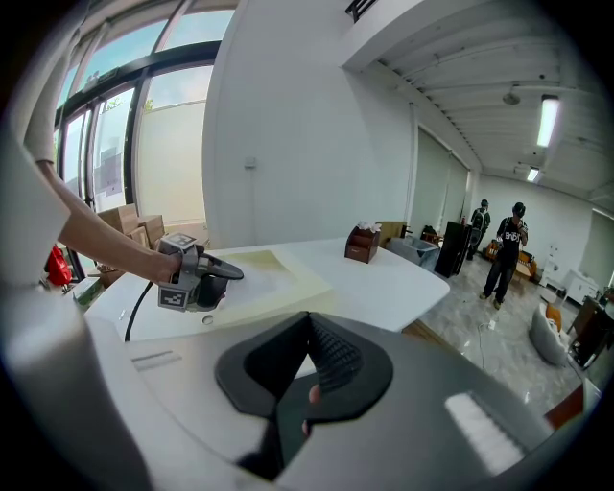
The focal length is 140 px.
Where along the depth axis is pixel <247, 213>, counting from the camera?
A. 111.6 centimeters B. 74.1 centimeters
A
From this vantage point, how far off is pixel <323, 212>?
A. 135.0 centimeters B. 90.3 centimeters
A
Report the depth value at pixel <391, 255>.
A. 31.9 centimeters B. 60.4 centimeters C. 16.8 centimeters D. 8.9 centimeters
B
Which is nearer in depth, pixel <205, 325> or pixel <213, 142>?
A. pixel <213, 142> B. pixel <205, 325>
B
